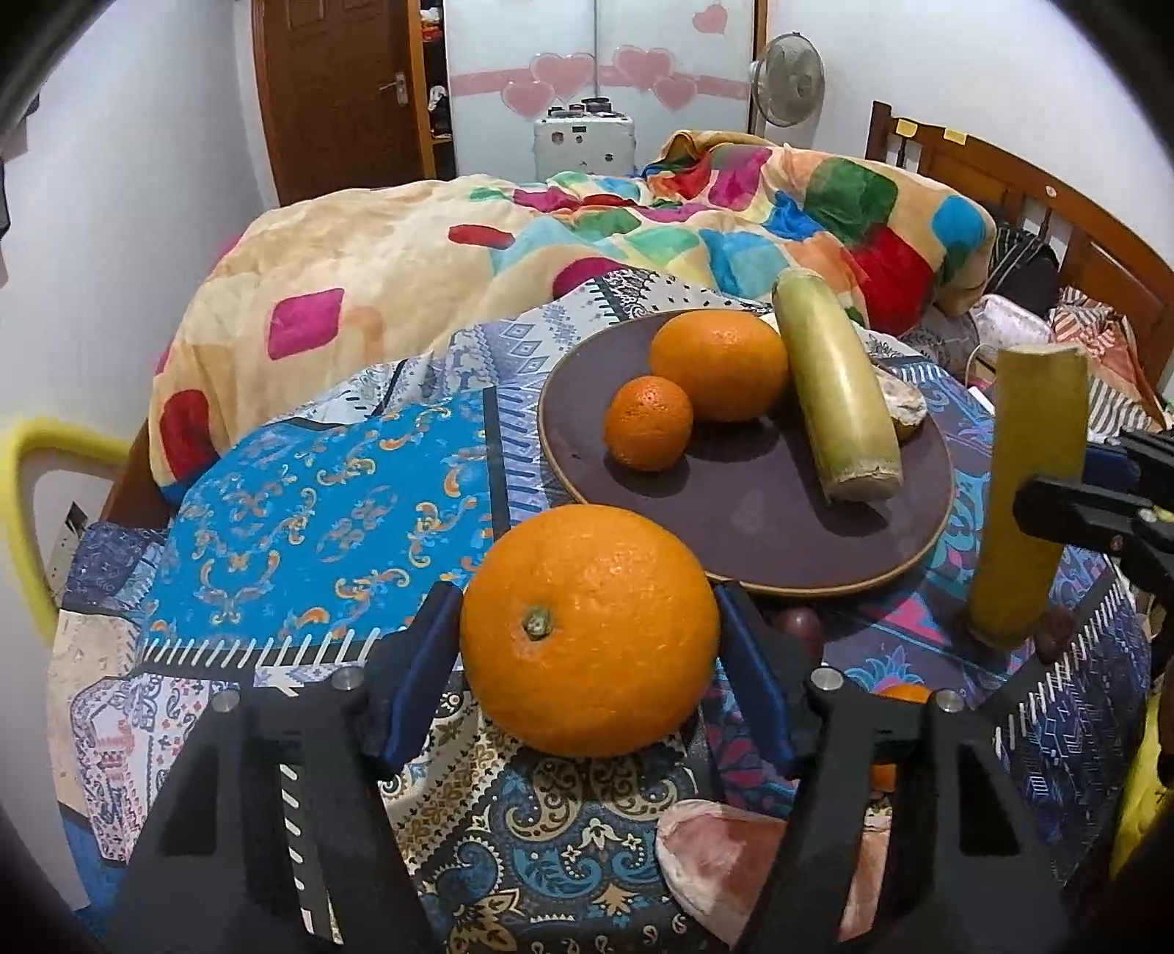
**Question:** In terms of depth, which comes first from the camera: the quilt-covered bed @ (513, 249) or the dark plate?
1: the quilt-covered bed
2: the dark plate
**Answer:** 2: the dark plate

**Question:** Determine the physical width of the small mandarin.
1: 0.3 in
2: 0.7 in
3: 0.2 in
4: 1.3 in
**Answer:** 4: 1.3 in

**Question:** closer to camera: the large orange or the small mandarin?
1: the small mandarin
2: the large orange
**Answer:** 2: the large orange

